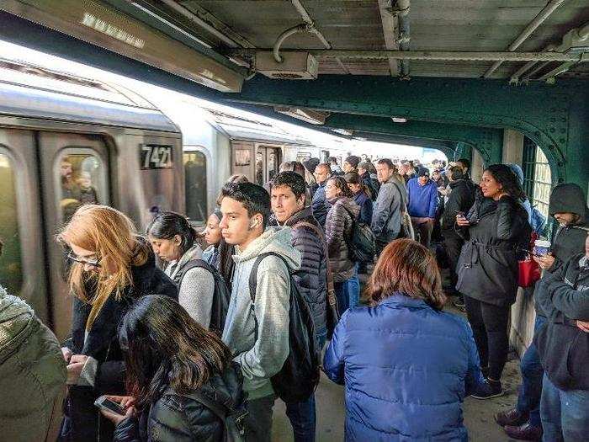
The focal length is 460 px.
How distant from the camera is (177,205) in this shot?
4441 millimetres

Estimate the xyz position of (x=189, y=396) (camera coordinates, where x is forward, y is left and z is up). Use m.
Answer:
(1.46, 0.33, -0.56)

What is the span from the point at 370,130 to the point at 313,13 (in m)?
7.48

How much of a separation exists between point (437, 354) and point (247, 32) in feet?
9.95

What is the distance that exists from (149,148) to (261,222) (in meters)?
2.06

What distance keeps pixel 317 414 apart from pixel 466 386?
2.08 m

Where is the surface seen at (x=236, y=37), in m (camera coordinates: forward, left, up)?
(3.91, 0.50, 1.56)

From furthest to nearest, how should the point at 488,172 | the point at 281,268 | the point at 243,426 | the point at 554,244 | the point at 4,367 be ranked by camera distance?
1. the point at 488,172
2. the point at 554,244
3. the point at 281,268
4. the point at 243,426
5. the point at 4,367

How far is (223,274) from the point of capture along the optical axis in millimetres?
2928

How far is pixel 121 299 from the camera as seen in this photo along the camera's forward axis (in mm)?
2107

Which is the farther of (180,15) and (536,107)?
(536,107)

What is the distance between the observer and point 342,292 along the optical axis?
4359 mm

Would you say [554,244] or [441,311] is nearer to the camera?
[441,311]

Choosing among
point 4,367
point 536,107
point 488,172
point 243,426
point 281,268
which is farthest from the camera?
point 536,107

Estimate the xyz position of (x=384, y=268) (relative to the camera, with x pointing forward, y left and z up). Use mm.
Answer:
(1889, -368, -197)

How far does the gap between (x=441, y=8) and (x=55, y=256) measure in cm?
291

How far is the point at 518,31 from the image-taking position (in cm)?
333

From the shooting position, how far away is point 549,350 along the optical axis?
2.49m

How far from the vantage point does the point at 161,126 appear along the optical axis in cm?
420

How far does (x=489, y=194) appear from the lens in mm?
3760

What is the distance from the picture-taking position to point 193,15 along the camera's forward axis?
3150 mm

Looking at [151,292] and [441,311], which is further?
[151,292]

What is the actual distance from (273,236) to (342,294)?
2300mm
